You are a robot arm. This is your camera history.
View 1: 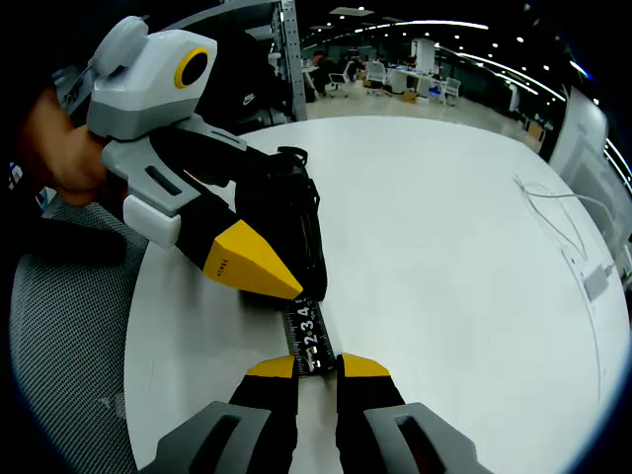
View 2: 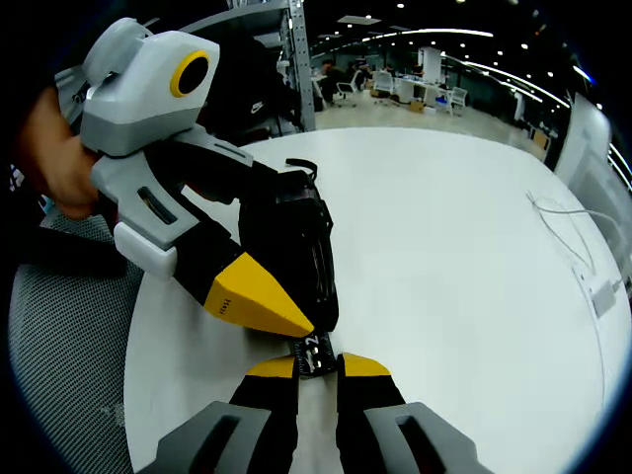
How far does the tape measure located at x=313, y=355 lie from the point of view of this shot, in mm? 106 millimetres.
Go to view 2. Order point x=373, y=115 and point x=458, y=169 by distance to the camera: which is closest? Point x=458, y=169.
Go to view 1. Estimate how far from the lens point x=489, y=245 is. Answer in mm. 157 millimetres.
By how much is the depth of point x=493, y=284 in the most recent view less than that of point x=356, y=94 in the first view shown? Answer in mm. 2962 millimetres.
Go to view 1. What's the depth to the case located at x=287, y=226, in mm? 117 millimetres.
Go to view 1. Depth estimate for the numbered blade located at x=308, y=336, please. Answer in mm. 112 millimetres.
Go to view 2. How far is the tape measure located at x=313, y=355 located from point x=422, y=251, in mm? 122 millimetres.
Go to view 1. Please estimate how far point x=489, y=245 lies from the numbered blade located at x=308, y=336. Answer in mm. 190 millimetres.
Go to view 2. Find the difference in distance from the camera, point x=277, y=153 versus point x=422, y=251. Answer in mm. 192 millimetres.
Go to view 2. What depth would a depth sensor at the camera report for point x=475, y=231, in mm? 171 millimetres.
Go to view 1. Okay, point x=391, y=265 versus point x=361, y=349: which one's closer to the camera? Point x=361, y=349.
